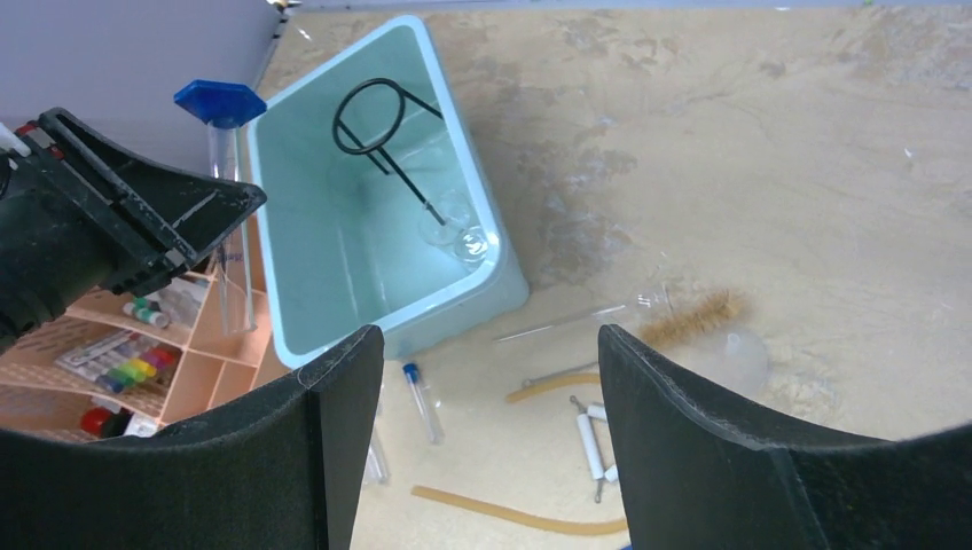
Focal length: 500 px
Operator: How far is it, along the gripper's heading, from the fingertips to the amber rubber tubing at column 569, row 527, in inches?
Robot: About 0.8 inches.
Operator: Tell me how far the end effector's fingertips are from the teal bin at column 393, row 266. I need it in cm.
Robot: About 43.6 centimeters.
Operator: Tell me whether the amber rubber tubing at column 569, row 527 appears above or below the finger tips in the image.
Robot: Below.
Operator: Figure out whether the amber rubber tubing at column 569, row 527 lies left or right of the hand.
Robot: Right.
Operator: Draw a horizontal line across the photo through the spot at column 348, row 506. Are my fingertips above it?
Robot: Yes.
